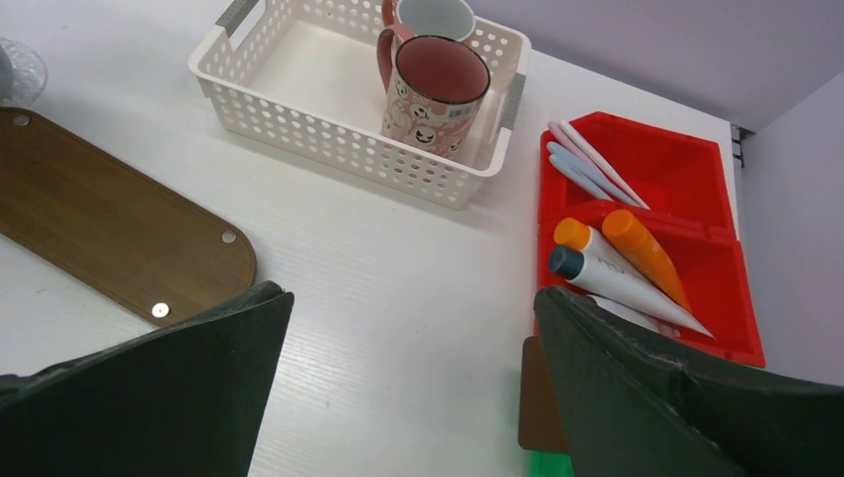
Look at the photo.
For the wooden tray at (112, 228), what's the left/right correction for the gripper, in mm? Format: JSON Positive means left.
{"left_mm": 256}
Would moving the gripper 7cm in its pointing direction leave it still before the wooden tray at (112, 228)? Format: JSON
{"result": true}
